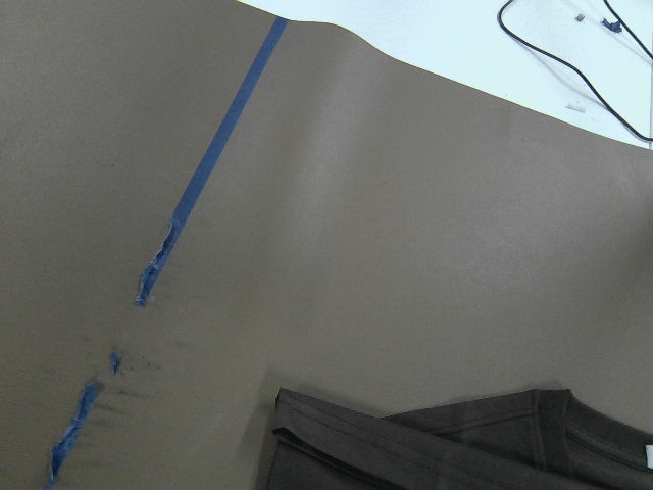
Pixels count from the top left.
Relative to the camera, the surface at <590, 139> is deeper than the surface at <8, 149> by 3 inches.
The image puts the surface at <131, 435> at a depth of 10 inches.
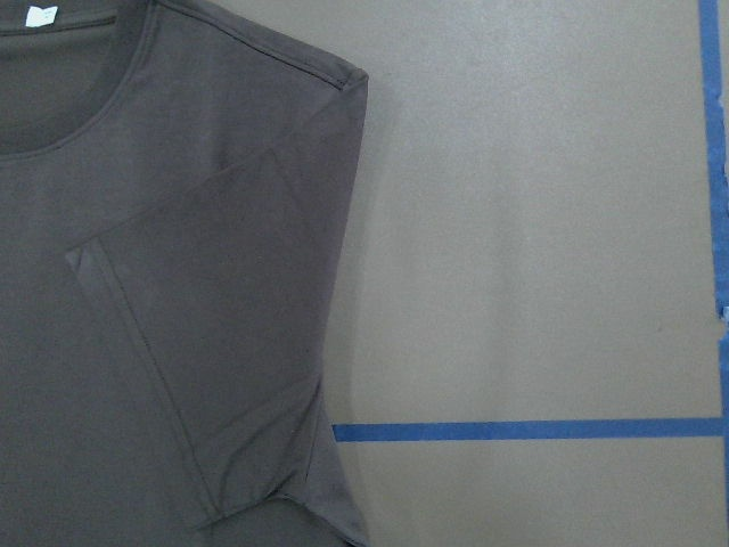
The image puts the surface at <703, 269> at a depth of 11 inches.
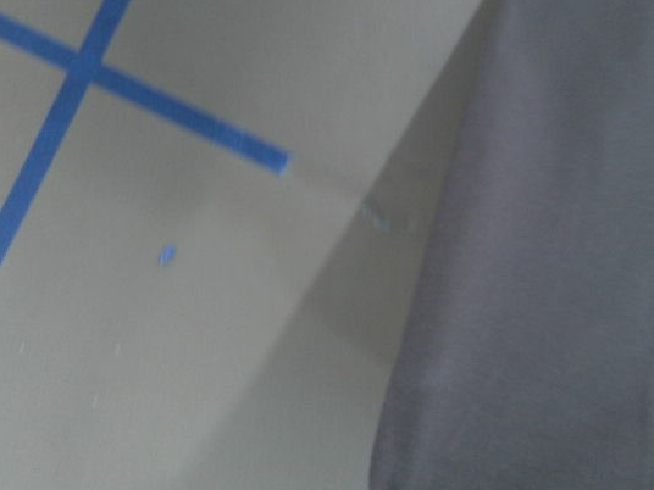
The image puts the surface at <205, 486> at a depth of 10 inches.
